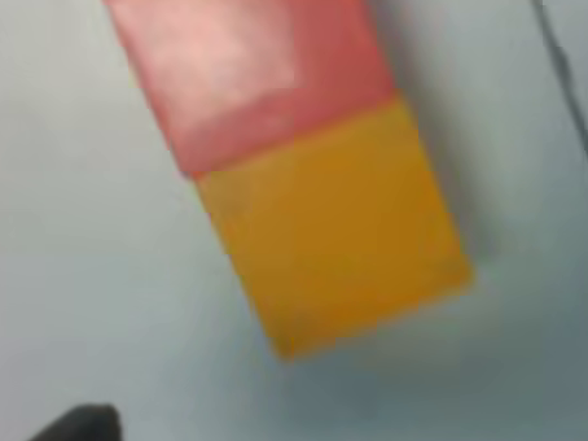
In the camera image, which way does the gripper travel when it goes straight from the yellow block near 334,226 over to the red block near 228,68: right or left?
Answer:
left
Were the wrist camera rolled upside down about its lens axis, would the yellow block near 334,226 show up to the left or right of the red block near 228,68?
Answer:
left
